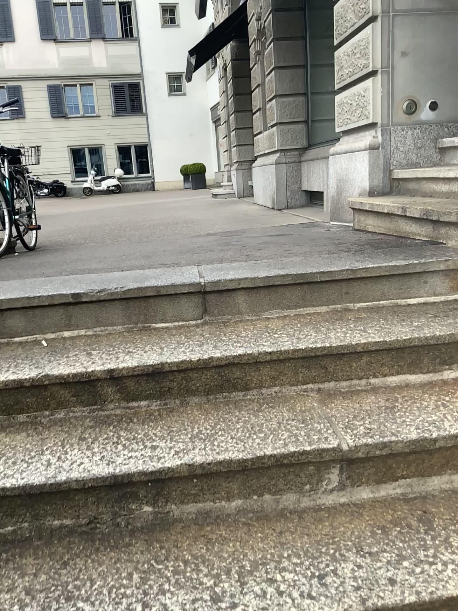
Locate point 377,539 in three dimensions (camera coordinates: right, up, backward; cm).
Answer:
(37, -60, -126)

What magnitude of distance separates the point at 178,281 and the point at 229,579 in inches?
41.2

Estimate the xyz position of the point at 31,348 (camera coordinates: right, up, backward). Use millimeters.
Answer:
(-679, -171, -1752)

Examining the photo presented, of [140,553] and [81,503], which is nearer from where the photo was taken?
[140,553]

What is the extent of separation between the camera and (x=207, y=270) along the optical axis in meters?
2.04

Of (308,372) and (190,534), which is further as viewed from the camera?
(308,372)

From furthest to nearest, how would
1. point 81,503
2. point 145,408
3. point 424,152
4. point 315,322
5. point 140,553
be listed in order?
1. point 424,152
2. point 315,322
3. point 145,408
4. point 81,503
5. point 140,553

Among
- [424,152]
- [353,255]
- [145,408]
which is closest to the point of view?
[145,408]

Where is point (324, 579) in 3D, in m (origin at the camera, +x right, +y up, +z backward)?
(0.22, -0.63, -1.14)

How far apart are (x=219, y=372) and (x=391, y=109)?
2.45 metres

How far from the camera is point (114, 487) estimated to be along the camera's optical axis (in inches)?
54.0

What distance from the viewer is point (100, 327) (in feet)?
6.05

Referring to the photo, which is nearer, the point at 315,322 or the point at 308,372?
the point at 308,372

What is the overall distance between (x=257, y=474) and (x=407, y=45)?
299 cm

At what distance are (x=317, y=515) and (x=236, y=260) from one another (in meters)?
1.15

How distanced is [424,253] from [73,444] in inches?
59.6

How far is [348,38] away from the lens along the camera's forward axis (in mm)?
3602

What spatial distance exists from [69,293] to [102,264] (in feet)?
1.71

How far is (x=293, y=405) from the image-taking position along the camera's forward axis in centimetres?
159

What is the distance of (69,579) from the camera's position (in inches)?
47.7

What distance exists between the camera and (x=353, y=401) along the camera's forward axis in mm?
1603

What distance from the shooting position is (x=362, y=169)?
141 inches

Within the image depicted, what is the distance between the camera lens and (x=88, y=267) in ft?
7.68
